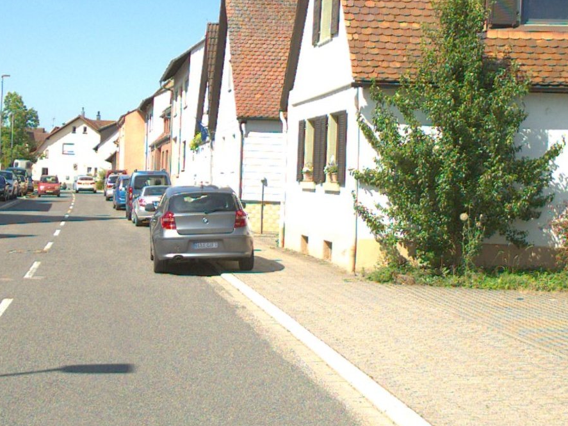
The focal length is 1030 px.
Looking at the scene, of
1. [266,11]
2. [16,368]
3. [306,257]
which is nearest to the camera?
[16,368]

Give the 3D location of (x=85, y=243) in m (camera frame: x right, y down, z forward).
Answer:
(-4.56, 0.68, 23.60)

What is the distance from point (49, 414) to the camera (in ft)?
21.7

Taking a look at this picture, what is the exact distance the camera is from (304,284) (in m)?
15.2

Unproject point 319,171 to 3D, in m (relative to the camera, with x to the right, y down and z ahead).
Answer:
(0.71, -0.80, 21.03)

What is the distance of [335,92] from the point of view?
20.0m

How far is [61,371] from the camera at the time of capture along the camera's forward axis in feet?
26.4

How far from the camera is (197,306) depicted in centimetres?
1232

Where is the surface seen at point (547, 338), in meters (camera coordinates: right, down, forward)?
(2.51, 1.15, 9.98)

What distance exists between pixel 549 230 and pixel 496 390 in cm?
1025

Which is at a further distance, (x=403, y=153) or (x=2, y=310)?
(x=403, y=153)

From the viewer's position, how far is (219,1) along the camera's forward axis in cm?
3489

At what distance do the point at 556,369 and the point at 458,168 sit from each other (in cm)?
844

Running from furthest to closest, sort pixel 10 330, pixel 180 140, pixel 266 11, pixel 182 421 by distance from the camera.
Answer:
pixel 180 140, pixel 266 11, pixel 10 330, pixel 182 421

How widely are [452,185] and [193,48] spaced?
34118mm

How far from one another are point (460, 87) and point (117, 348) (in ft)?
28.9

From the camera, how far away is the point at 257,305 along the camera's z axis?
12571 millimetres

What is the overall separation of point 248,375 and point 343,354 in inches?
43.6

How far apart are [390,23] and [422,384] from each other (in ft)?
37.8

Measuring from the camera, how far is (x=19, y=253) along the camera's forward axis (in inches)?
820

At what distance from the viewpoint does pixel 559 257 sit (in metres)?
16.9

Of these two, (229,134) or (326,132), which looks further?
(229,134)

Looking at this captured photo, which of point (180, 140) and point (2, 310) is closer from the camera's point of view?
point (2, 310)
